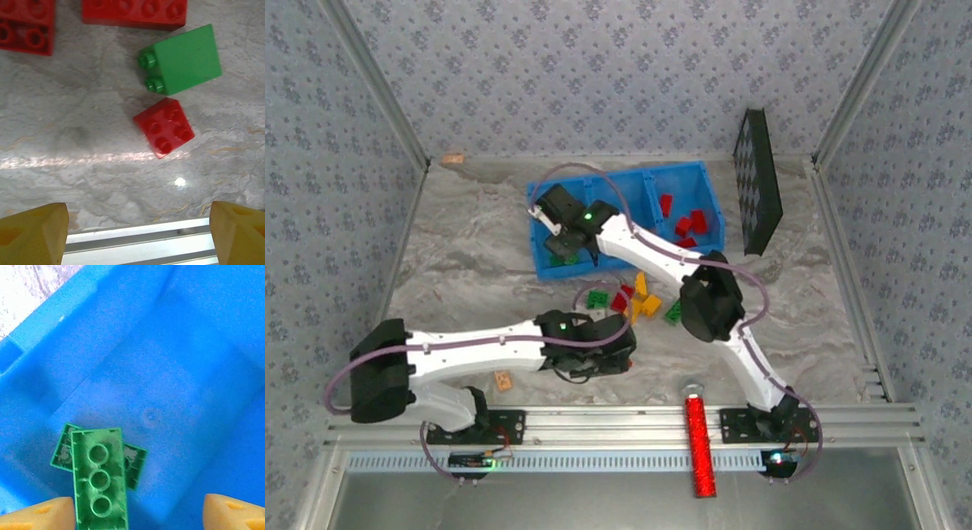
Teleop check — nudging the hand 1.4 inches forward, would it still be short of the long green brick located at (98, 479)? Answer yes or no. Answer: yes
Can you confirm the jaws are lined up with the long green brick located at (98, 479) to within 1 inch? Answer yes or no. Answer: no
